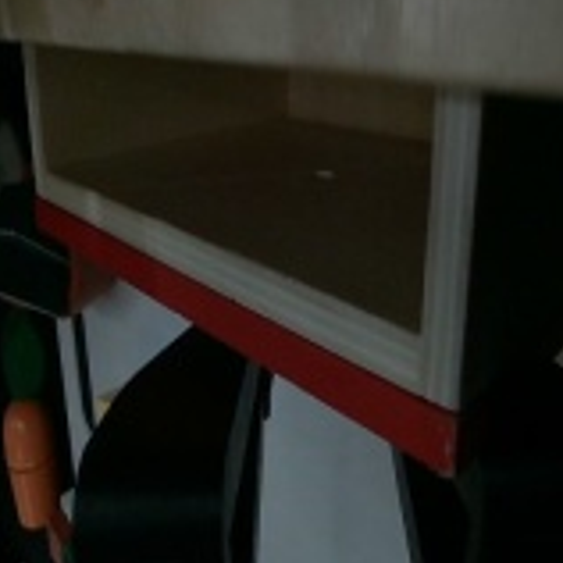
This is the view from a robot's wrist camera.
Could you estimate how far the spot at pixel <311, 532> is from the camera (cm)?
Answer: 23.2 cm
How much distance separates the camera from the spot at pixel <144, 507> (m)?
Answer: 0.072 m
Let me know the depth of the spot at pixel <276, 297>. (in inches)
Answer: 3.3 in
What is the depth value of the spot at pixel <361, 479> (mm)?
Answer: 204 mm
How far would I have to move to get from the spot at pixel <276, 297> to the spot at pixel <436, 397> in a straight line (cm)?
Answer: 2.7 cm
